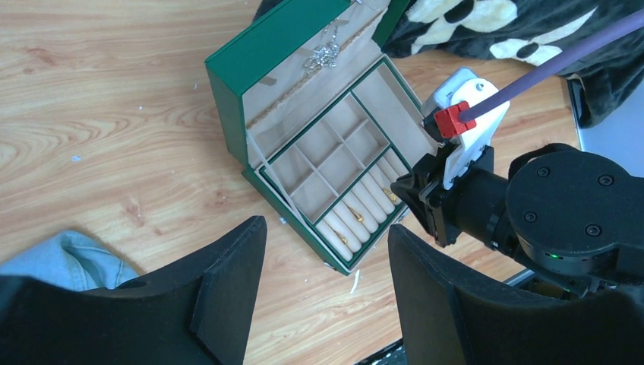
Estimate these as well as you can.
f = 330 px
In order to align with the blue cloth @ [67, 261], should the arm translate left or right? I'm going with left.
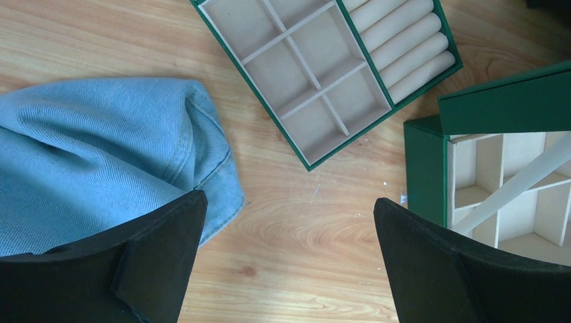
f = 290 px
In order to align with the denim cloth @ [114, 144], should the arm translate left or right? I'm going with left.
